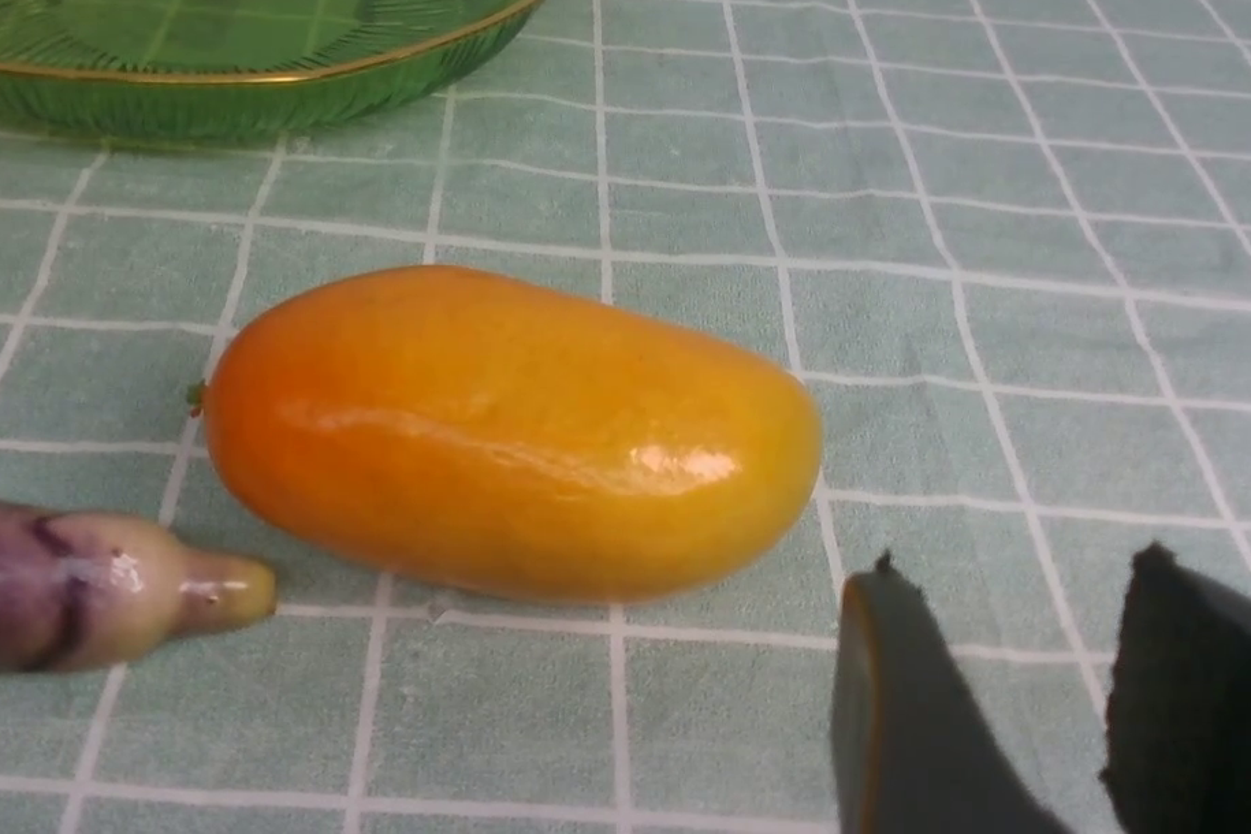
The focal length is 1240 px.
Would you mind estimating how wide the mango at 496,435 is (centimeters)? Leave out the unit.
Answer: 5.9
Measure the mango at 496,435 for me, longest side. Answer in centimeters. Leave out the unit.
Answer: 11.1
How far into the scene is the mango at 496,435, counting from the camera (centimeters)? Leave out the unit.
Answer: 21.1
